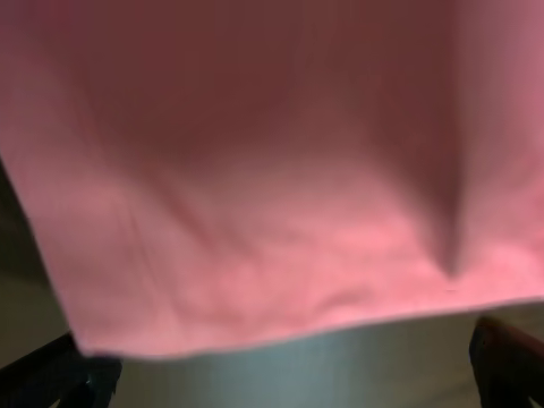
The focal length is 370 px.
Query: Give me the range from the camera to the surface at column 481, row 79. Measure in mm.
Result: 86 mm
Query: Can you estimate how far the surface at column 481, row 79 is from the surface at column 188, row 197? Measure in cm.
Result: 7.6 cm
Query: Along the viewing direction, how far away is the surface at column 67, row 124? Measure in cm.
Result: 7.8 cm
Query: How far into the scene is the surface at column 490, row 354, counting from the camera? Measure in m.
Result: 0.084 m
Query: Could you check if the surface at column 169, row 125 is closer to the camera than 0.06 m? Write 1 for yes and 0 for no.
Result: 0
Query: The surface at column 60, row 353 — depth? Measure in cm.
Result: 7.4 cm
